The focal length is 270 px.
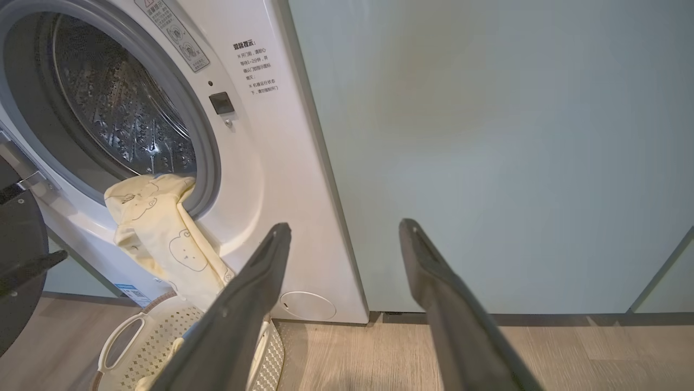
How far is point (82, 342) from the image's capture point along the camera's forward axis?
0.651 m

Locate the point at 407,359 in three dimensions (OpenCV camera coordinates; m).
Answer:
(0.113, 0.303, 0.489)

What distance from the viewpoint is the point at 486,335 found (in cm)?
6.0

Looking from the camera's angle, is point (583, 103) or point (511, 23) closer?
point (511, 23)

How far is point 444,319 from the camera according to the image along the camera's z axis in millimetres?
69

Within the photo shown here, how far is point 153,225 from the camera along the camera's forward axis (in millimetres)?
407

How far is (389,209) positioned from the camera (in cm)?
33.1

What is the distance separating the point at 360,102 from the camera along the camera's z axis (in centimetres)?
25.2

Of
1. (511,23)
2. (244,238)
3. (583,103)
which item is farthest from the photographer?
(244,238)

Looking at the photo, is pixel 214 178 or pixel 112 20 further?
pixel 214 178

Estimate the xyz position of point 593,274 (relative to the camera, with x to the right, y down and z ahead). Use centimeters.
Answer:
(34.6, 10.8, 35.8)

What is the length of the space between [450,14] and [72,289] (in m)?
1.006

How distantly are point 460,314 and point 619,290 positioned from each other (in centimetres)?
49.6

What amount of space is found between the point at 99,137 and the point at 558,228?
74.5 cm

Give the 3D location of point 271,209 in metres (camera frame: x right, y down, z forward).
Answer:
(-0.104, 0.017, 0.359)

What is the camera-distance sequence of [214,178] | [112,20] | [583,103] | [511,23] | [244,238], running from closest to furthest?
[511,23]
[583,103]
[112,20]
[214,178]
[244,238]

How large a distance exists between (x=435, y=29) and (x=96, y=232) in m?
0.634

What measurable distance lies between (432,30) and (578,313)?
0.497 metres

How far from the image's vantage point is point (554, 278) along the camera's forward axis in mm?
372

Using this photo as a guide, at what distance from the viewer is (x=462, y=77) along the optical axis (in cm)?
22.6

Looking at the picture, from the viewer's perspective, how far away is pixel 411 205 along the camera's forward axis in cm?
32.1

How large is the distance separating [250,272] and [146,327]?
2.026ft

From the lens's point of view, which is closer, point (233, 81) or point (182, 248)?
point (233, 81)
